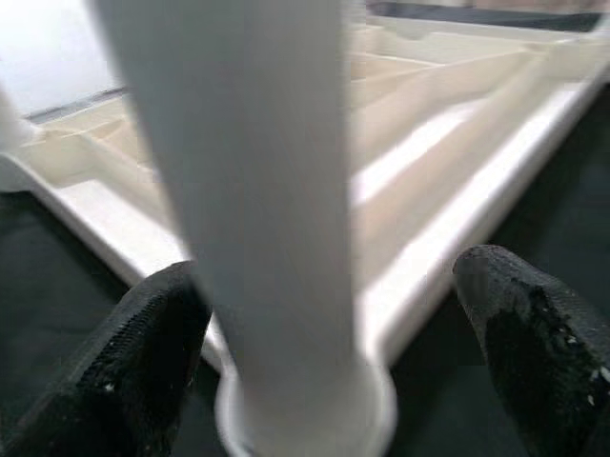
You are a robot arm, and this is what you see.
Q1. Camera-to-spot at pixel (249,354) range?
A1. 8.5cm

Q2. Work out which of the spot at pixel (250,428) and the spot at pixel (30,205) is closer to the camera.
A2. The spot at pixel (250,428)

Q3. The spot at pixel (166,283) is how far from the camera?
A3. 7.7cm

Q4. Could you figure out which of the spot at pixel (289,396) and the spot at pixel (559,221) is farther away?
A4. The spot at pixel (559,221)

Q5. how about the spot at pixel (318,327), is it farther than 5cm from the camera
(yes/no)
A5. Yes

